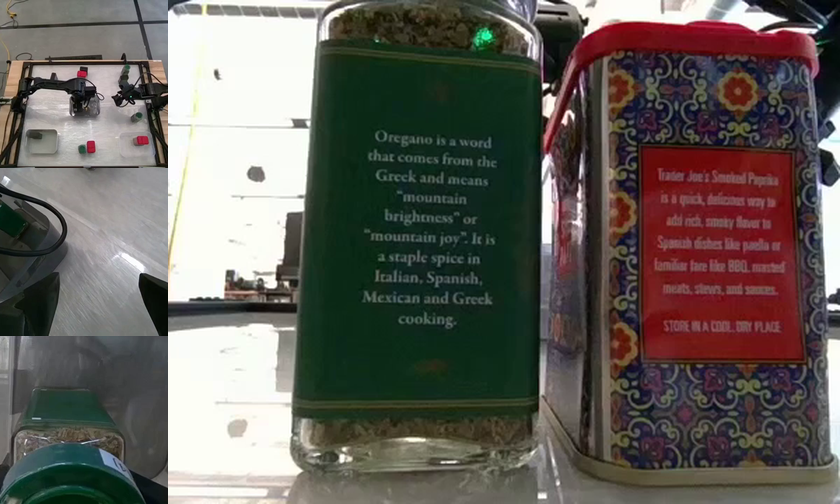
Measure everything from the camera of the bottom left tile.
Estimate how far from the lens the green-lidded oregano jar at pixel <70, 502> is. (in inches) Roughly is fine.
2 in

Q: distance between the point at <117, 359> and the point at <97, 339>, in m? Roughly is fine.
0.02 m

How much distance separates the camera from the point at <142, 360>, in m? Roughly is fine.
0.16 m

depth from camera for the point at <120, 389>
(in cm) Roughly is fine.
17 cm

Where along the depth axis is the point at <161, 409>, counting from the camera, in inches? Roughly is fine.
7 in

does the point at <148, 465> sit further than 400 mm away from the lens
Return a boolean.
False

